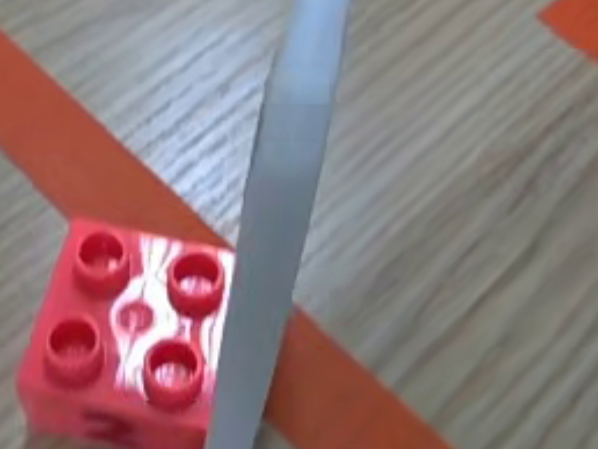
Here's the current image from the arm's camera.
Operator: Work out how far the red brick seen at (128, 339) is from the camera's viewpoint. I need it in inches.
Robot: About 5.6 inches
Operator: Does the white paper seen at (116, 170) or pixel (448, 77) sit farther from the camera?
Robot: Not in the image
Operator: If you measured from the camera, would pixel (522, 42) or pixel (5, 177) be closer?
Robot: Pixel (5, 177)
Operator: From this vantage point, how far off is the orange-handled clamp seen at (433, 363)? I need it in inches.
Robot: No orange-handled clamp in this image
